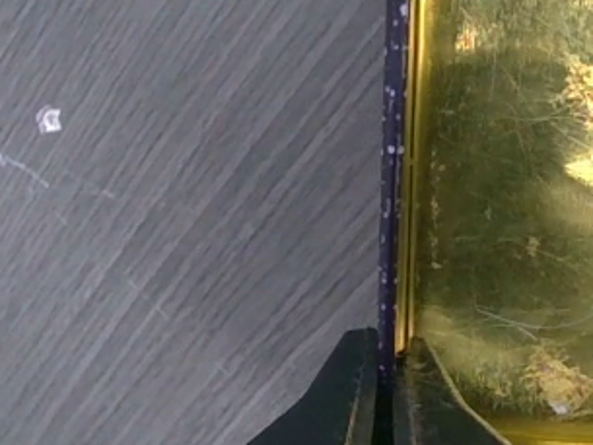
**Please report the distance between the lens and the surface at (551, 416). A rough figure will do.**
0.18 meters

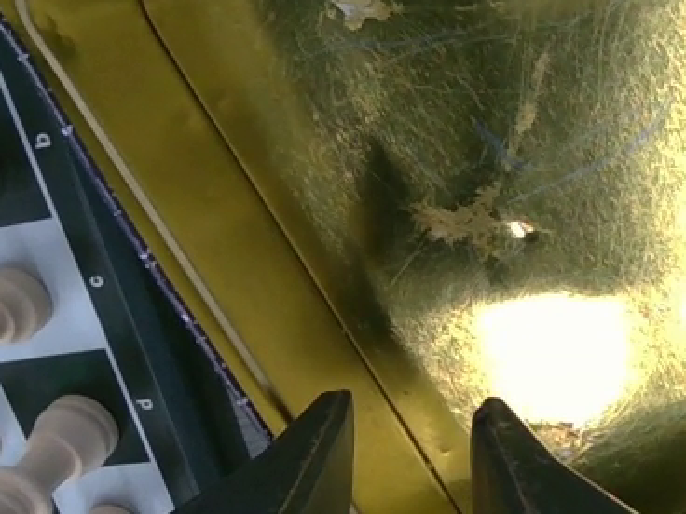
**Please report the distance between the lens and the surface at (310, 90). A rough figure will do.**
0.17 meters

